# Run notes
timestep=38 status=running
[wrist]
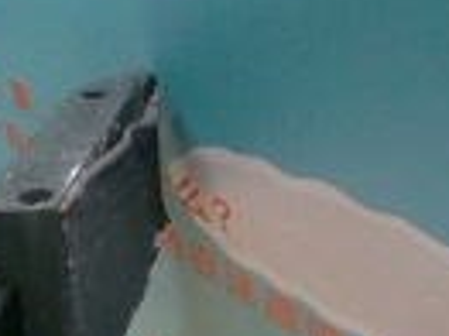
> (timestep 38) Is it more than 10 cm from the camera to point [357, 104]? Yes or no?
no
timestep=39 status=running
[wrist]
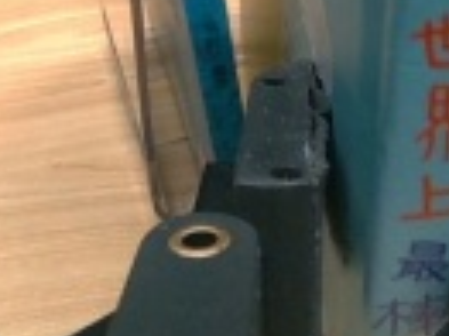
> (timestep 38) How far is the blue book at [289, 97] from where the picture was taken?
7.7 cm
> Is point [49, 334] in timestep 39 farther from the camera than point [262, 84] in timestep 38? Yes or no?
yes
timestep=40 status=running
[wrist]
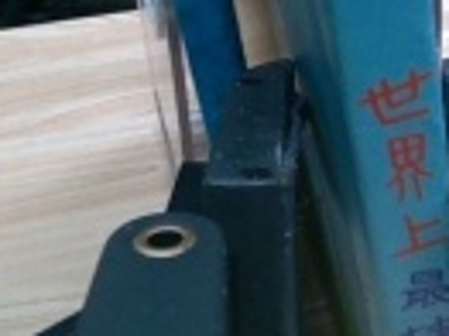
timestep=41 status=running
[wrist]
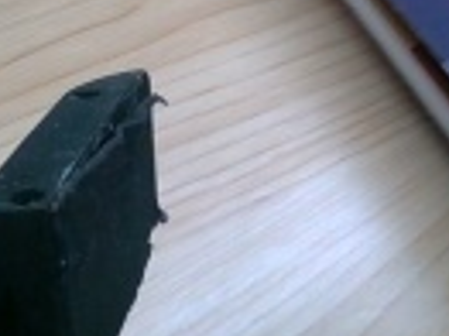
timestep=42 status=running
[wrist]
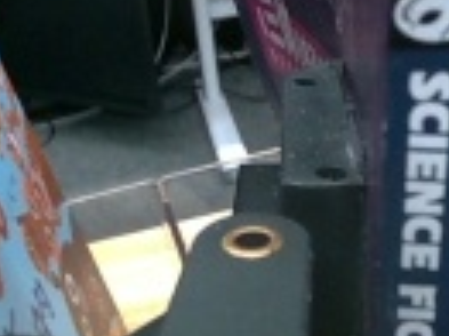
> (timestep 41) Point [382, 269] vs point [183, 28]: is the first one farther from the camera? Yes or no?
no
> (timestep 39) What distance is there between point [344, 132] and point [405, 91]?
2.0 cm
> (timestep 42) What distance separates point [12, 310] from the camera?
21.4 cm
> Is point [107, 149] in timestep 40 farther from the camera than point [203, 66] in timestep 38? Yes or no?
yes
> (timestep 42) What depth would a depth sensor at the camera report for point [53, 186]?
31.6 cm
